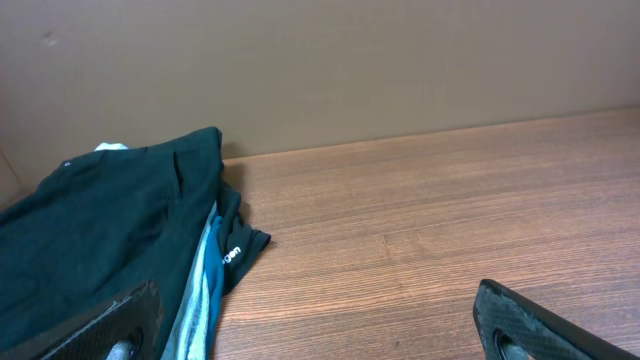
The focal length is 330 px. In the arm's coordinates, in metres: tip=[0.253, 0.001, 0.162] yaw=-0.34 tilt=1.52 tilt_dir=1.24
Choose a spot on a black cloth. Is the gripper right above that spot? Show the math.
Black cloth: pixel (101, 234)
Where the gripper would land: below the picture
Offset right in the picture ~ -0.252 m
Offset up in the picture ~ 0.208 m
Picture right, in the arm's axes = (cos(yaw), sin(yaw)) = (cos(-0.34), sin(-0.34)) = (0.943, -0.333)
Picture up, in the arm's axes = (-sin(yaw), cos(yaw)) = (0.333, 0.943)
Move = offset right * picture right + offset up * picture up = -0.252 * (0.943, -0.333) + 0.208 * (0.333, 0.943) = (-0.168, 0.280) m
New position = tip + move = (0.253, 0.001) + (-0.168, 0.280) = (0.085, 0.281) m
Length of the move = sqrt((-0.168)**2 + 0.280**2) = 0.327 m
Lined up (within 0.02 m)? 0.327 >= 0.02, so no
